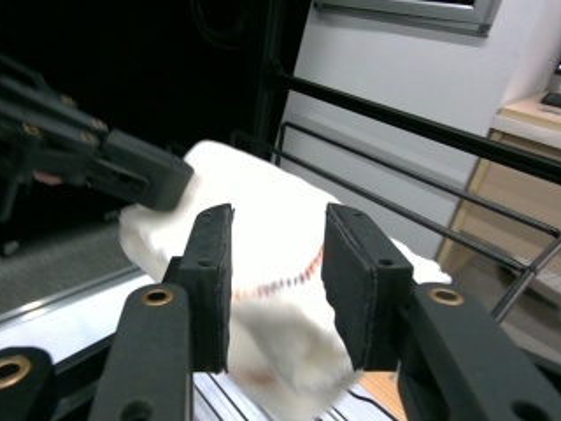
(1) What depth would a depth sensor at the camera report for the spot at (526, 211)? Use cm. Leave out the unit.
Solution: 122
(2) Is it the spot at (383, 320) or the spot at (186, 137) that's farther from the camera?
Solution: spot at (186, 137)
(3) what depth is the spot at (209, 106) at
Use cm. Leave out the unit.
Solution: 150
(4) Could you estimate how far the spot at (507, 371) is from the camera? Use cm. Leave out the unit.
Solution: 5
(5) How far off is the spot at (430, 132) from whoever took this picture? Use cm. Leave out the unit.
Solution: 100
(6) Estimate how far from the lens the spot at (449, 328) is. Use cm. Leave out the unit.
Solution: 6
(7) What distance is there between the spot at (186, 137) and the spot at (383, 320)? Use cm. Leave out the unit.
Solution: 152
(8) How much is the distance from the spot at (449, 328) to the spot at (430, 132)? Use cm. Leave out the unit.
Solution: 103
